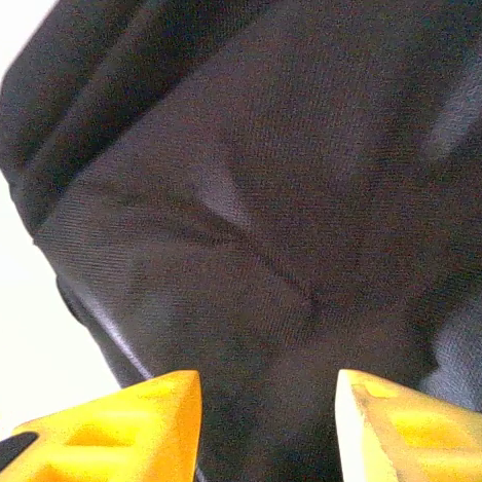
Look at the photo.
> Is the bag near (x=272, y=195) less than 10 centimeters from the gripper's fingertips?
Yes
